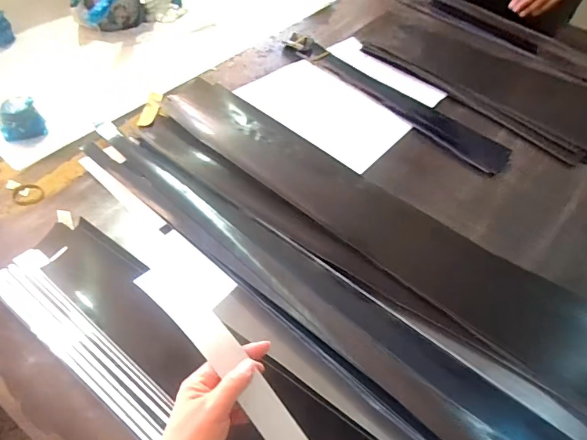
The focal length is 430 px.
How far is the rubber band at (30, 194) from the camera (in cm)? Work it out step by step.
Opposite edges: (12, 197), (45, 192)
Physical size ≈ 5.6 cm
Size in pixels = sqrt((45 - 12)^2 + (197 - 192)^2) = 33 px
Distance from the camera = focal length * physical size / size in pixels = 430 * 5.6 / 33 = 73.0 cm
